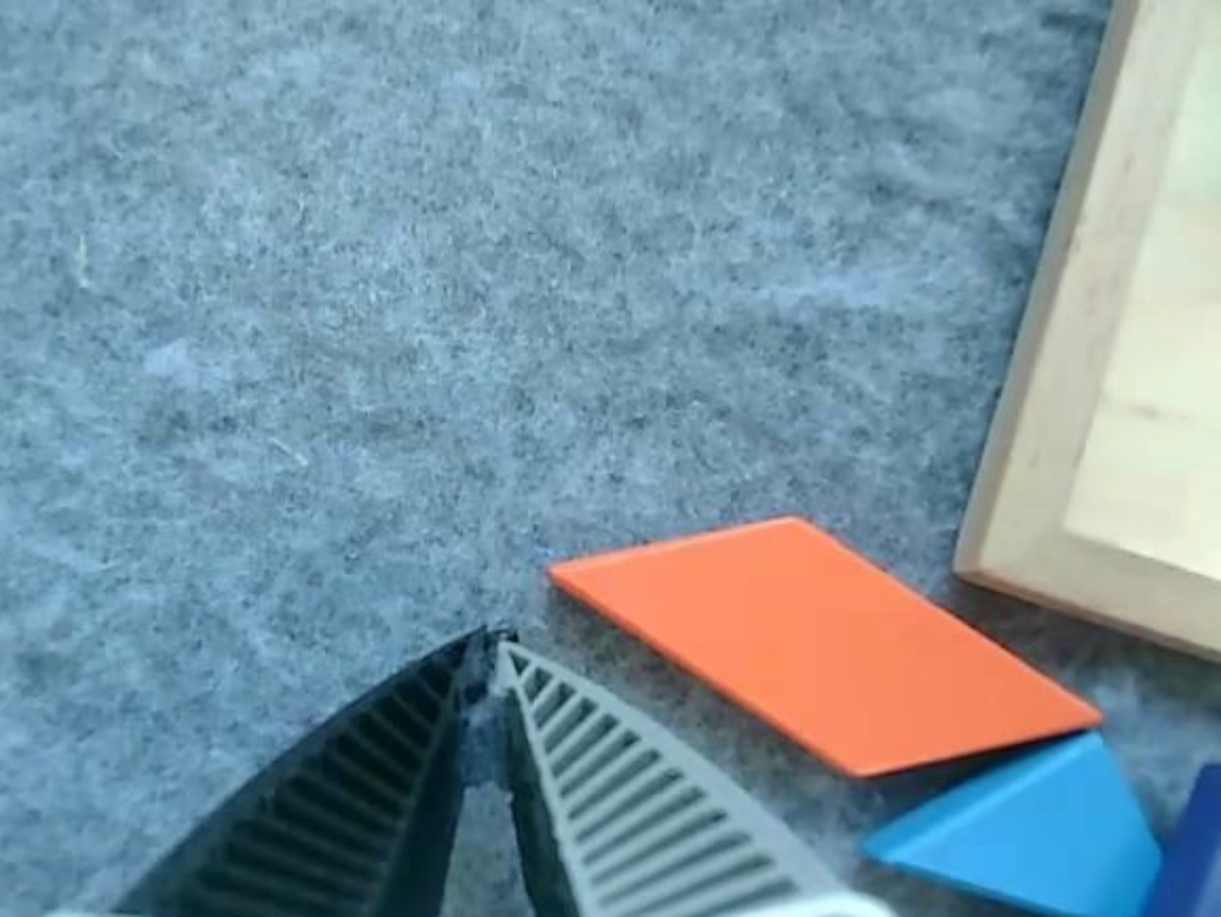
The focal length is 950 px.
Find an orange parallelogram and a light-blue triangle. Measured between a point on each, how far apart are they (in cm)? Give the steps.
Orange parallelogram: pixel (801, 637), depth ≈ 12.4 cm
Light-blue triangle: pixel (1031, 837), depth ≈ 12.2 cm
Offset in the image plane ≈ 3.8 cm
Depth offset = 12.4 - 12.2 = 0.2 cm
Straight-line distance = sqrt(offset in the image plane^2 + depth offset^2) = sqrt(3.8^2 + 0.2^2) = 3.8 cm
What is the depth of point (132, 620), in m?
0.131
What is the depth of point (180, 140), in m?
0.137
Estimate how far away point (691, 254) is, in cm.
13.7
